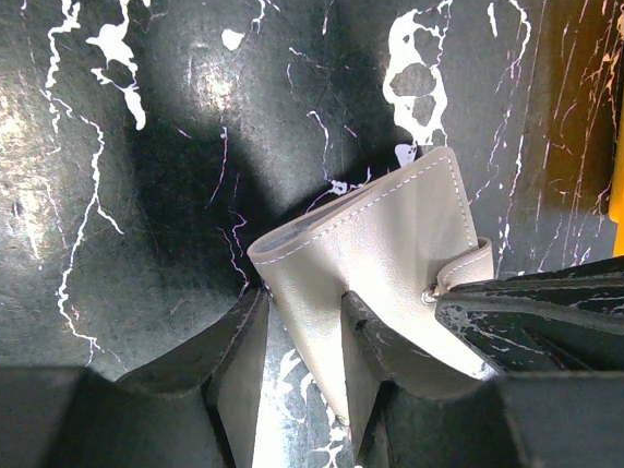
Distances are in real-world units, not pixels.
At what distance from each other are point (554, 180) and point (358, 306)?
11.8 cm

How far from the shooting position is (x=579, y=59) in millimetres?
167

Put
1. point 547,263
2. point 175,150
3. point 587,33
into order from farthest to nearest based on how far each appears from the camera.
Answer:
point 547,263 → point 587,33 → point 175,150

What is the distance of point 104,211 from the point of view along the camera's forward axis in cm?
12.3

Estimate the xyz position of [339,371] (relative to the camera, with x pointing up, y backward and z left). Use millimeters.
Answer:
(-53, -163, -11)

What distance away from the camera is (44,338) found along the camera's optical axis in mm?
130

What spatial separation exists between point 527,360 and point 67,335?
140 millimetres

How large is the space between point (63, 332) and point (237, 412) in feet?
0.23

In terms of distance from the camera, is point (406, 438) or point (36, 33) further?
point (36, 33)

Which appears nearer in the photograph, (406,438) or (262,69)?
(406,438)

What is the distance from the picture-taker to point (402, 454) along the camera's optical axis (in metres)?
0.07

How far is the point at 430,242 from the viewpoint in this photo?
15.3 cm

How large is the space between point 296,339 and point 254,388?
1.13 inches

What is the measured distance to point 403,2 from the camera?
0.439 ft

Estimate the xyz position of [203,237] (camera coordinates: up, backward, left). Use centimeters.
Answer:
(-0.1, -13.7, 3.5)

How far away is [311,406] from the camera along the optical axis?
0.18m

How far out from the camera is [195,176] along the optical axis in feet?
0.42

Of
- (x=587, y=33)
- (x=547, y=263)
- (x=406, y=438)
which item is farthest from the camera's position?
(x=547, y=263)

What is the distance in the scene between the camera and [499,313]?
123 millimetres

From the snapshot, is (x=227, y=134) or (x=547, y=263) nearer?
(x=227, y=134)

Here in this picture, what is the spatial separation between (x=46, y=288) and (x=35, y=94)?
0.182ft

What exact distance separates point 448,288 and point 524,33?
0.315ft

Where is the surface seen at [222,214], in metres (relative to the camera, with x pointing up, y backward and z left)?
(0.006, -0.137, 0.029)
